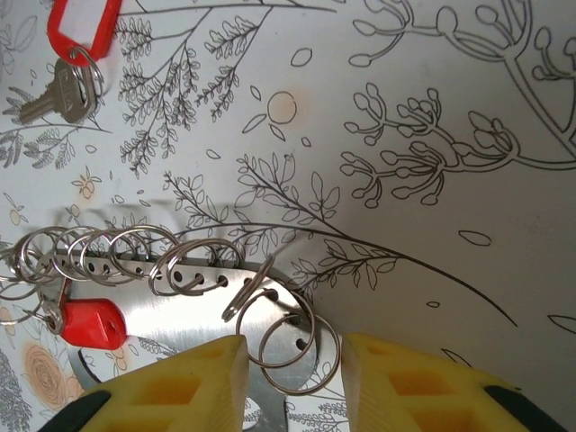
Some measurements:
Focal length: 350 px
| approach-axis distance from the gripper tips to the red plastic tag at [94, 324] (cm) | 4.7 |
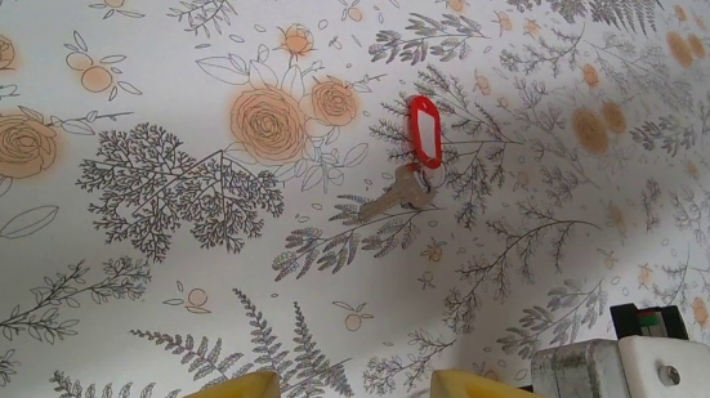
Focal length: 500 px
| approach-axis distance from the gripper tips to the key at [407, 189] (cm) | 18.4 |
